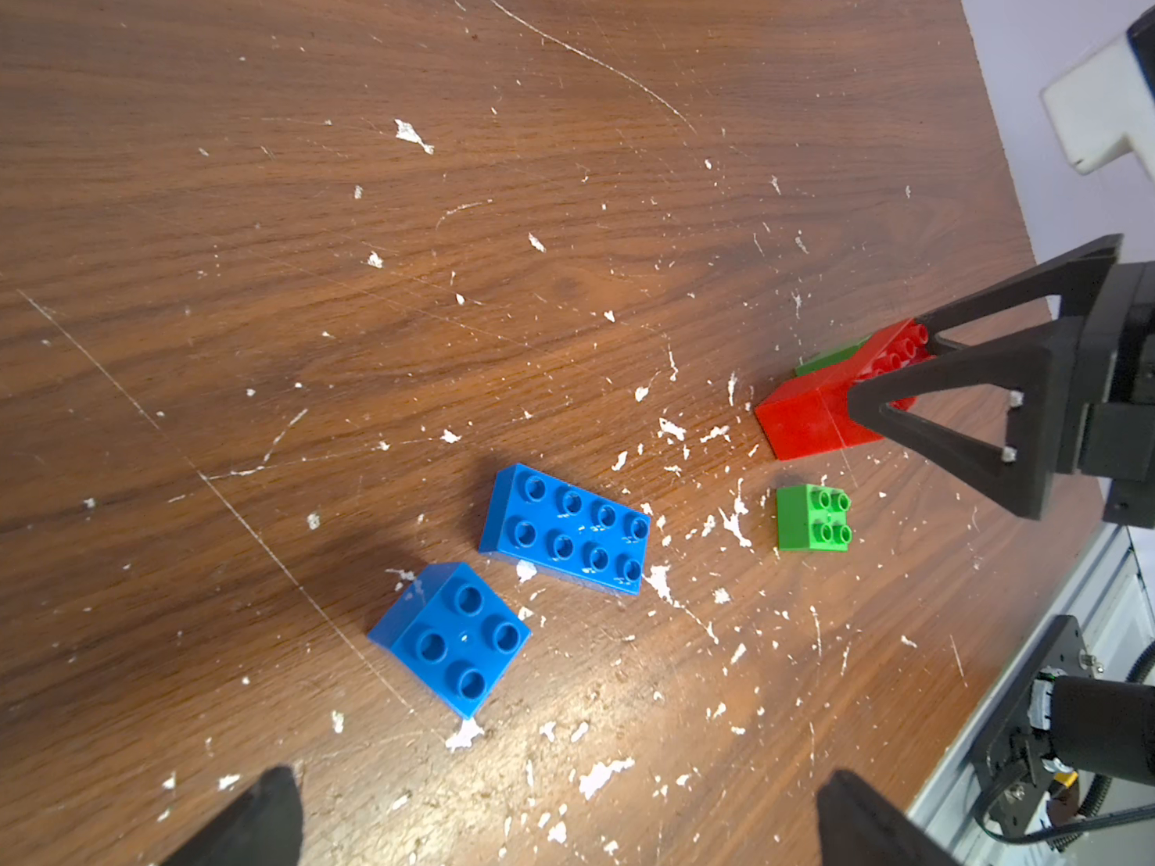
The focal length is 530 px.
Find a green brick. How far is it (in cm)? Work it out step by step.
Pixel: (811, 508)
Edges: (778, 518), (846, 518)
Size in the image = 846 - 778 = 68 px
Physical size ≈ 3.5 cm
Depth = focal length × physical size / size in the image = 530 × 3.5 / 68 = 27.3 cm
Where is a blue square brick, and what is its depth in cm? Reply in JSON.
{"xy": [451, 628], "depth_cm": 15.3}
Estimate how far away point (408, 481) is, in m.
0.191
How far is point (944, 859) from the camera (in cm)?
6.8
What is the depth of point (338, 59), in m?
0.199
